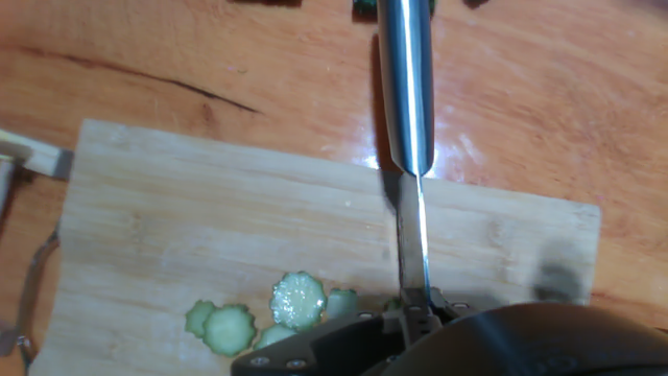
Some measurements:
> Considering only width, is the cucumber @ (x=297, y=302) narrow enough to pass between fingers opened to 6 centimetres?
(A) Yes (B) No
A
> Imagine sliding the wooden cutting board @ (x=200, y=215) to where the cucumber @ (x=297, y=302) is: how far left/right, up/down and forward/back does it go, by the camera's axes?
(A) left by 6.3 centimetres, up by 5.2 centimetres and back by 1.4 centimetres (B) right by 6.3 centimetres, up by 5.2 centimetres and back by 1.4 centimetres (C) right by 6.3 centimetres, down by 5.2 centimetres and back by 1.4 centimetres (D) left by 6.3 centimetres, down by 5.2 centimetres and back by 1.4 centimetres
C
